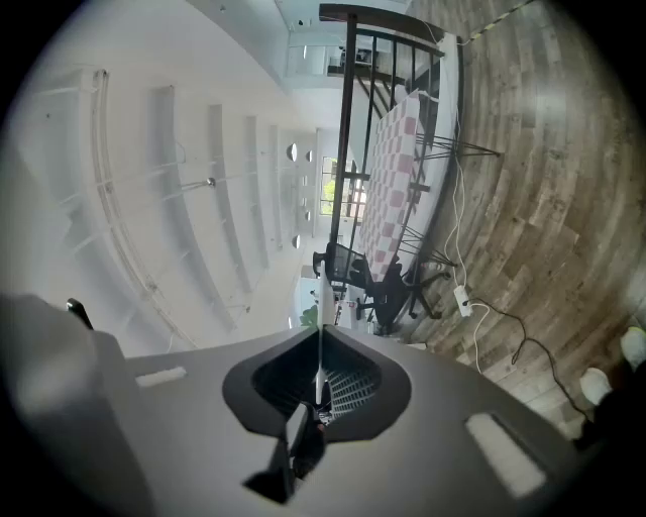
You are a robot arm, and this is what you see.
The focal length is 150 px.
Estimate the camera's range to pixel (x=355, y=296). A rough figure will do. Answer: 1.78 meters
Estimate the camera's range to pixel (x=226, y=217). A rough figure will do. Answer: 3.96 meters
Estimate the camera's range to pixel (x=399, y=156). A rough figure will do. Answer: 0.67 meters
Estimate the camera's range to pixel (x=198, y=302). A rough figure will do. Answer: 3.03 meters
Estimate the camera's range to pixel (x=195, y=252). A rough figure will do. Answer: 2.88 meters
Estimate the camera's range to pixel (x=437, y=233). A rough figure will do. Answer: 1.36 meters
